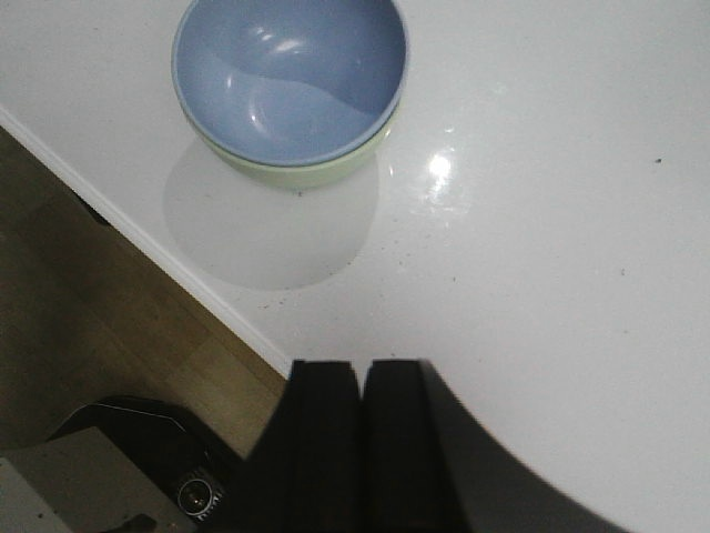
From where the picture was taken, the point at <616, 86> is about 40.4 cm away.
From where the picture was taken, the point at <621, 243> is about 35.2 cm away.
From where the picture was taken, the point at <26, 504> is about 61.5 cm away.
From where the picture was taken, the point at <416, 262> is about 34.2 cm away.
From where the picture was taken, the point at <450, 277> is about 33.9 cm away.
